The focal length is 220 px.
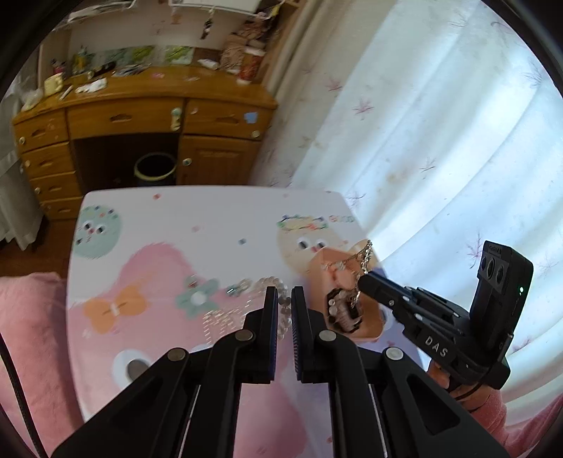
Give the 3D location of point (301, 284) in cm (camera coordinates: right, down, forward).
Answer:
(3.9, 8.5, 39.6)

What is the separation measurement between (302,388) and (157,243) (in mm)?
340

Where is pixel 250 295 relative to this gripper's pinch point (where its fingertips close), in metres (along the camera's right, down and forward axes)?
(-0.049, 0.059, 0.219)

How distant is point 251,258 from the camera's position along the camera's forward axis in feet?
1.278

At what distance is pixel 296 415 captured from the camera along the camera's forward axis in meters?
0.251

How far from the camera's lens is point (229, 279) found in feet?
1.148

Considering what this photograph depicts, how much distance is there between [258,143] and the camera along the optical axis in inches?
33.89

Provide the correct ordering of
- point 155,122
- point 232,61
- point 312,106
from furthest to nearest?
point 232,61 → point 155,122 → point 312,106

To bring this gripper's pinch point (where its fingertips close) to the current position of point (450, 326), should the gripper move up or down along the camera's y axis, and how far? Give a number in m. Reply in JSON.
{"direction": "down", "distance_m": 0.036}

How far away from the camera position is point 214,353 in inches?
2.44

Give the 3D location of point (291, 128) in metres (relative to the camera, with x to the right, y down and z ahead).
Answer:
(0.040, -0.378, 0.676)

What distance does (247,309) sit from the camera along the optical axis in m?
0.332

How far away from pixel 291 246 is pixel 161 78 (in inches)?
32.56

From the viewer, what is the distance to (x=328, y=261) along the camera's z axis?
441mm

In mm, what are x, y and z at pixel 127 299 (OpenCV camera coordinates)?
(-233, 92, 260)

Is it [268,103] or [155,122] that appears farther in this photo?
[268,103]

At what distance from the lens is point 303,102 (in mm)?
602

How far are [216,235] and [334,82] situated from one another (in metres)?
0.498

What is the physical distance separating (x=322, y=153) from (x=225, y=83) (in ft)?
1.835

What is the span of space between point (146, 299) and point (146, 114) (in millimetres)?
665

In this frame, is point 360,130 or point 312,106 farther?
point 312,106

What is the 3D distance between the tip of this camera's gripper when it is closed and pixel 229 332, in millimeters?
213

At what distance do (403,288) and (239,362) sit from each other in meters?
0.178

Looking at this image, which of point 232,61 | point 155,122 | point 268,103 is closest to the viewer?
point 155,122

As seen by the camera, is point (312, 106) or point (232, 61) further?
point (232, 61)

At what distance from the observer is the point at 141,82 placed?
52.7 centimetres

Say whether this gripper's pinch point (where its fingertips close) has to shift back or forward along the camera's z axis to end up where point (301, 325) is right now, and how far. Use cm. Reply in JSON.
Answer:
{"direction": "back", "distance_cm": 5.0}
